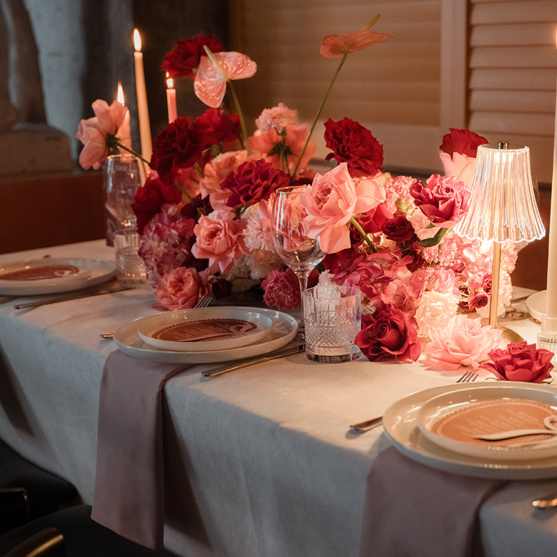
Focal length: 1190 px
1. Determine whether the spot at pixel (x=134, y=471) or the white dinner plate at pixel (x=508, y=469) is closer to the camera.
white dinner plate at pixel (x=508, y=469)
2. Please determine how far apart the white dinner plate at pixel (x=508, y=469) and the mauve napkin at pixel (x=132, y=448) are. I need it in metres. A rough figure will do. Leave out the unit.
0.6
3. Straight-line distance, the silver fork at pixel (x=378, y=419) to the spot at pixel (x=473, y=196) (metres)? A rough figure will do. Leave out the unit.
0.4
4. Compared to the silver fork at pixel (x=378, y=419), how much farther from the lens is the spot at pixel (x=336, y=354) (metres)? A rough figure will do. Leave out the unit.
0.2
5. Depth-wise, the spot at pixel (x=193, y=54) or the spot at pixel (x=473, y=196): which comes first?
spot at pixel (x=473, y=196)
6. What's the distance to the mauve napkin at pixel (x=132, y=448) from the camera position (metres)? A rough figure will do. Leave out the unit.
1.6
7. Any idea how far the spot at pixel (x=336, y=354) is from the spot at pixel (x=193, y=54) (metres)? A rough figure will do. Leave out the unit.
0.6
